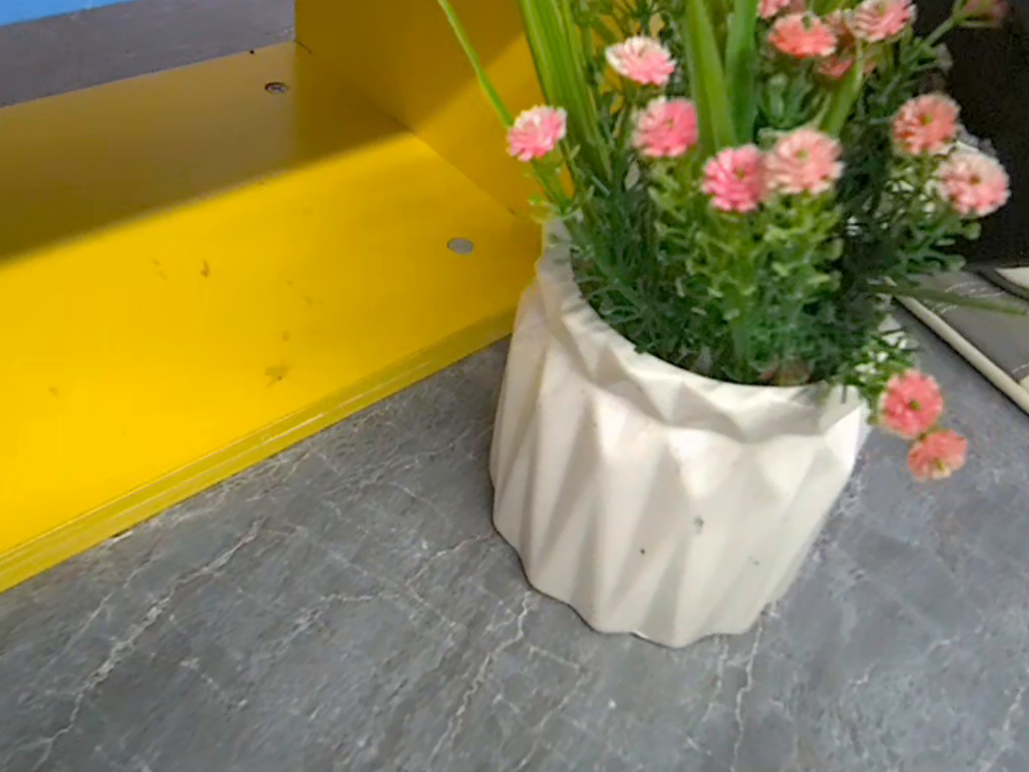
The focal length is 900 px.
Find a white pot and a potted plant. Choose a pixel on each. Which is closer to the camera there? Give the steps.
White pot: pixel (664, 480), depth ~ 19.9 cm
Potted plant: pixel (744, 148), depth ~ 15.0 cm
Depths: 15.0 < 19.9
Closer to the camera: potted plant
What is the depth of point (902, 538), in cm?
26.8
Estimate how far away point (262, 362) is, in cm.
27.7
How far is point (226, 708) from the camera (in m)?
0.210
